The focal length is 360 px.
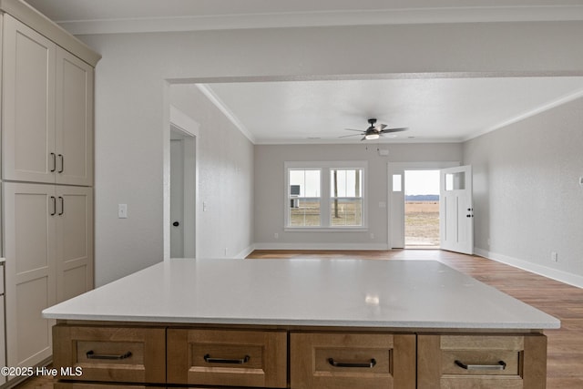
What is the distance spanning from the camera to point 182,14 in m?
2.50

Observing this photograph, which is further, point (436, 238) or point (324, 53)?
point (436, 238)

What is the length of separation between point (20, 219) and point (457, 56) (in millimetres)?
2952

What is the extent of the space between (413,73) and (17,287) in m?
2.82

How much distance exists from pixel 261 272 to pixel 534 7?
2451 millimetres

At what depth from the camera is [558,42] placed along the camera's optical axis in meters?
2.43

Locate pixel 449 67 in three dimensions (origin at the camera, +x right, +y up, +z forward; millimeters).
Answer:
(1085, 869, 2473)

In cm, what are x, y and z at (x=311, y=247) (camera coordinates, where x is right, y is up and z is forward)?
(45, -122, 834)

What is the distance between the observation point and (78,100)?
250 centimetres

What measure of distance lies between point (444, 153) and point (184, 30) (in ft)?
23.4

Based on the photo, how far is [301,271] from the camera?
1773 mm

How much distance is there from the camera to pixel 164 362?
112 cm

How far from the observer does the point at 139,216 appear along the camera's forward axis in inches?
103

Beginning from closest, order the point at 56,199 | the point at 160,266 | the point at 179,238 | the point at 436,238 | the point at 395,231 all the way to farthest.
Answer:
the point at 160,266 < the point at 56,199 < the point at 179,238 < the point at 395,231 < the point at 436,238

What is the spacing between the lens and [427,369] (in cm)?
108

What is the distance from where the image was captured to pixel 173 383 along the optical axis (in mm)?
1120

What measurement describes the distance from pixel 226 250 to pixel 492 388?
15.9 ft

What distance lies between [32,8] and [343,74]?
1.95 meters

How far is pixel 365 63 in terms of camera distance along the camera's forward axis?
2.51 metres

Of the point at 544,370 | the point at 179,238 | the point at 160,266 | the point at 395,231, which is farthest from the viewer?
the point at 395,231

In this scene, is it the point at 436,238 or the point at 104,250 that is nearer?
the point at 104,250

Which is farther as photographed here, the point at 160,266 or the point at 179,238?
the point at 179,238

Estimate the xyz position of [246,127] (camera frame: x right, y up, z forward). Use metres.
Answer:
(-0.86, 1.28, 6.84)
